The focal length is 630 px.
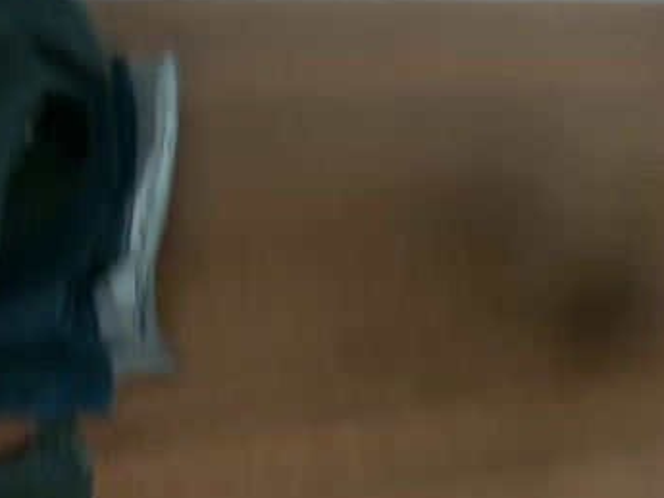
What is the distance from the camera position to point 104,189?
0.377m

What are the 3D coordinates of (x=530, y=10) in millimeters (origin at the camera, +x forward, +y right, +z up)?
(616, 204, 245)

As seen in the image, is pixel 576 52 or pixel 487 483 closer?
pixel 487 483

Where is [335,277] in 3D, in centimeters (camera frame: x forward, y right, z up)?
(42.0, 0.4, -1.9)

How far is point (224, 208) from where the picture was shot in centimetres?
44.5

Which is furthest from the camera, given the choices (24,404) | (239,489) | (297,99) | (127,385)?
(297,99)

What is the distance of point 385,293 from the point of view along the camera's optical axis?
416 millimetres

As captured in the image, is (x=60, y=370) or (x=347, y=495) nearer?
(x=60, y=370)

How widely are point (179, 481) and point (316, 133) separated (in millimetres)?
271

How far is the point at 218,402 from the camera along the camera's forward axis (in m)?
0.368

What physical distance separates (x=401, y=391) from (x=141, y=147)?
0.234m

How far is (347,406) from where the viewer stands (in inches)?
14.60

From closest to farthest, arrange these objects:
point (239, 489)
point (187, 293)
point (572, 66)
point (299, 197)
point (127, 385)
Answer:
point (239, 489)
point (127, 385)
point (187, 293)
point (299, 197)
point (572, 66)

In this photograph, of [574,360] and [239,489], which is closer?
[239,489]

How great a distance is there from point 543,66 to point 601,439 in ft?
1.157

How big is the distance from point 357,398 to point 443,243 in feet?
0.436

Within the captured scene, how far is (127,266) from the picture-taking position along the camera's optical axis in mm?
369

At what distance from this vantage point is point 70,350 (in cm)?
32.0

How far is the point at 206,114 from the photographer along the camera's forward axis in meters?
0.496

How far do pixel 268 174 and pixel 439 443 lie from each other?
226 millimetres

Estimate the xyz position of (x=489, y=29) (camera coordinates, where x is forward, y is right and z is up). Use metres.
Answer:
(0.593, 0.155, 0.215)

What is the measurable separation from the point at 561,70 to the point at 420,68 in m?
0.139

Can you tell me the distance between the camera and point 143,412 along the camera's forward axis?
1.187 ft
